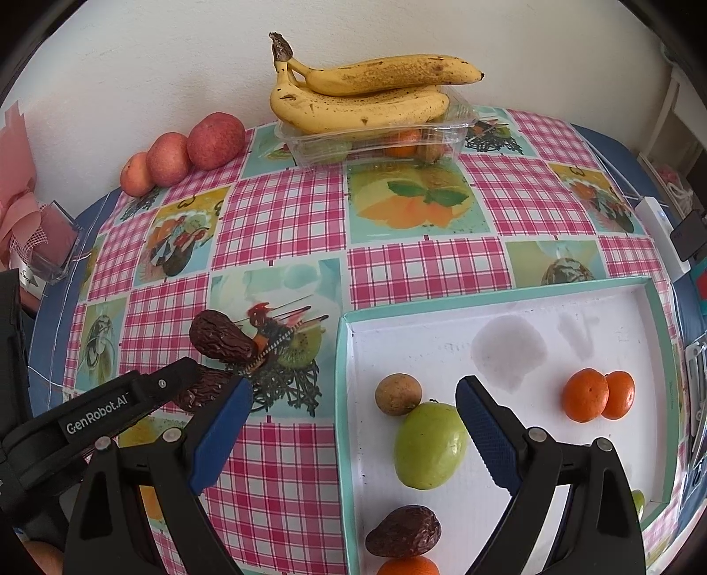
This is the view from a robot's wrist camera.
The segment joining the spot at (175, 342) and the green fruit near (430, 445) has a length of 21.0cm.
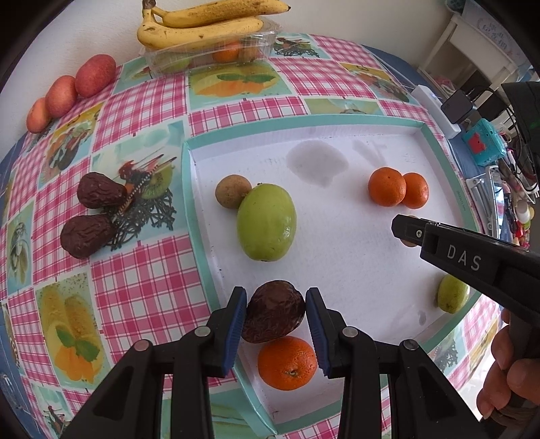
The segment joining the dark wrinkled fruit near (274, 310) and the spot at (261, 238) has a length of 4.2cm.
